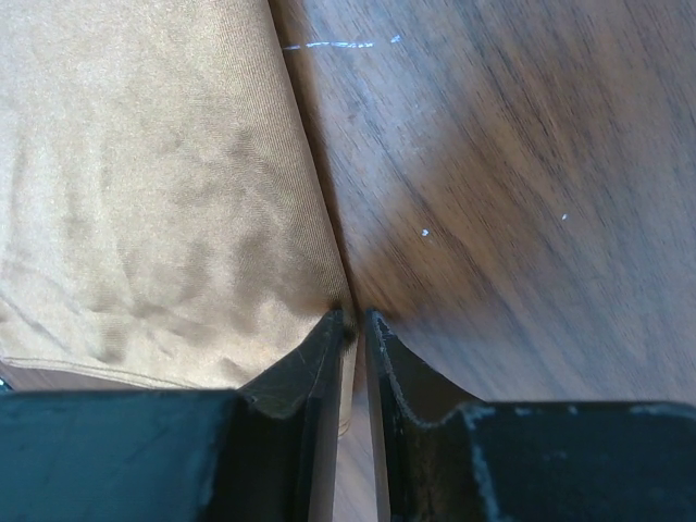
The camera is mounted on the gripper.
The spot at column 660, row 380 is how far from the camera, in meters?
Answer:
0.125 m
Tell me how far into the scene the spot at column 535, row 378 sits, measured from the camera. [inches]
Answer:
5.5 in
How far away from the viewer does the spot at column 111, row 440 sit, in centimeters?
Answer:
3.2 cm
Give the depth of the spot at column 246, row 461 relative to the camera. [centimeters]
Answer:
4.2 cm
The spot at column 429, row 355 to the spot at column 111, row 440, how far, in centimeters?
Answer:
12.9 cm
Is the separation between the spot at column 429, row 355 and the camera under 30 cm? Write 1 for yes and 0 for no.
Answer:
1
